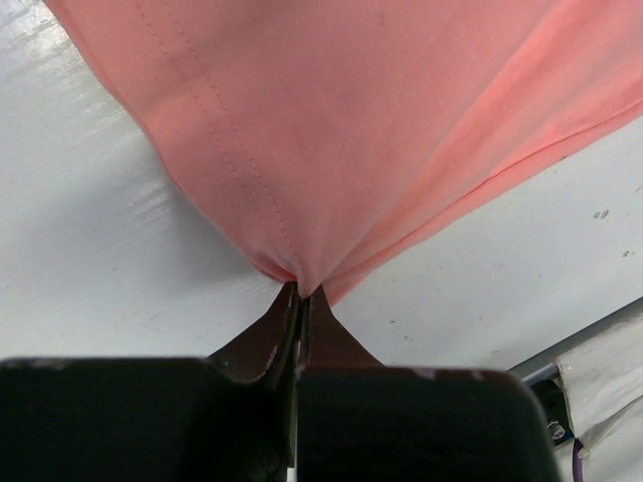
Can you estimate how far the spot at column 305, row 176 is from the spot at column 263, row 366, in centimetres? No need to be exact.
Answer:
Around 9 centimetres.
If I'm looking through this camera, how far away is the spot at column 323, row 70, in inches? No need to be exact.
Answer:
Around 5 inches.
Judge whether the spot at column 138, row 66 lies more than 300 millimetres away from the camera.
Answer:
No.
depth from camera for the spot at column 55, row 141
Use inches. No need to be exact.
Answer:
Around 5 inches.
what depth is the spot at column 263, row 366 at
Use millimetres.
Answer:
Around 72 millimetres.
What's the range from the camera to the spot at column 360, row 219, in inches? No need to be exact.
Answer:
Around 6 inches.
